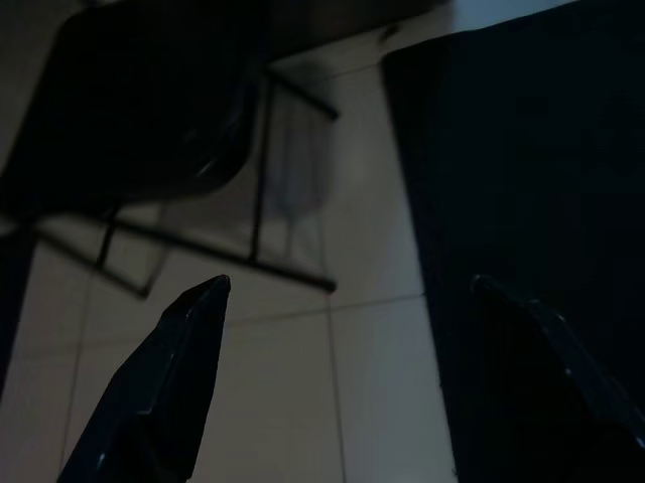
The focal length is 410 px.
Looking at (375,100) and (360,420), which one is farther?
(375,100)

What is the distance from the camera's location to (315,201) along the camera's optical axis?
0.902 metres

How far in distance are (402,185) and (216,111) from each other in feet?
1.546

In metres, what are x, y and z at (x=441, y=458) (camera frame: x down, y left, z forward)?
(0.353, -0.198, 0.657)

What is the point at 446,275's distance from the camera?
2.498 ft

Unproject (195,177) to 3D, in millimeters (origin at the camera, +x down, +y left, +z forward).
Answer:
(-78, 149, 474)

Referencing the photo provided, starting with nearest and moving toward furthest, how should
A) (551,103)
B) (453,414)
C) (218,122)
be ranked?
1. (218,122)
2. (453,414)
3. (551,103)

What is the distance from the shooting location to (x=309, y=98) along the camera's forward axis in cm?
90.7

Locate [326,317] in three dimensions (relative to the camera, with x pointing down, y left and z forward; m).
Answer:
(0.147, -0.009, 0.803)

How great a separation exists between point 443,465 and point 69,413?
79.1 cm

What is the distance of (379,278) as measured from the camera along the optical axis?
80.0 cm

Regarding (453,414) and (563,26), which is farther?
(563,26)

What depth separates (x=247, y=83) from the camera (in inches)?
20.33

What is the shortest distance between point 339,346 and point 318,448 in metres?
0.183

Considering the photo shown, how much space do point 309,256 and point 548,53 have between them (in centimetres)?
69.1

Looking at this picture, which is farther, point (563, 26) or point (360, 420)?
point (563, 26)

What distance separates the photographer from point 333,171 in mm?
918

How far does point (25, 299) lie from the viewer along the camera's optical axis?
104.9cm

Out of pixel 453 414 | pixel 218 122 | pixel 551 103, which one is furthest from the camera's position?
pixel 551 103

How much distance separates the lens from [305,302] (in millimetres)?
825

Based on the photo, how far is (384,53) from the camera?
39.53 inches

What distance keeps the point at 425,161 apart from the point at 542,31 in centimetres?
41.7

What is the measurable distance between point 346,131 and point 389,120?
10.3cm
